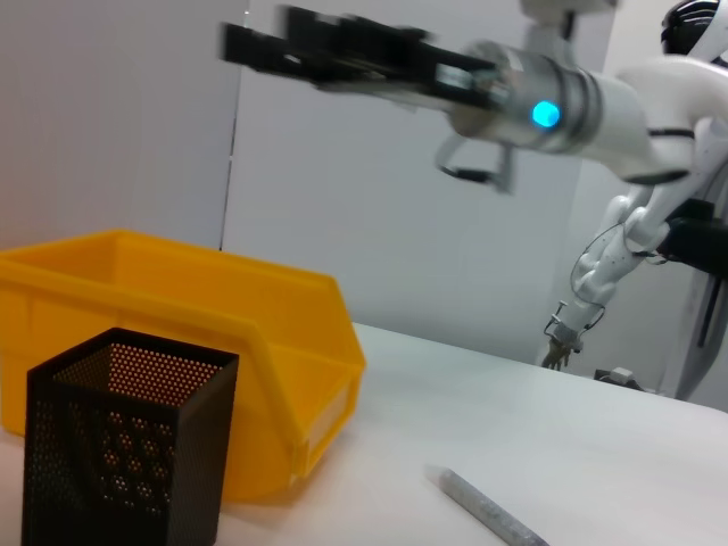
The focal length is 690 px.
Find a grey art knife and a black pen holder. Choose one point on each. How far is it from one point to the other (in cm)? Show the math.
Grey art knife: pixel (489, 513), depth ≈ 44.0 cm
Black pen holder: pixel (126, 456), depth ≈ 30.1 cm
Gap across the image ≈ 19.7 cm
Depth gap = 44.0 - 30.1 = 13.9 cm
Straight-line distance = √(gap across the image² + depth gap²) = √(19.7² + 13.9²) = 24.1 cm
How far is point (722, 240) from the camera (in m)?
1.881
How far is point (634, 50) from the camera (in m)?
2.271
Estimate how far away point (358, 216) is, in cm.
82.1
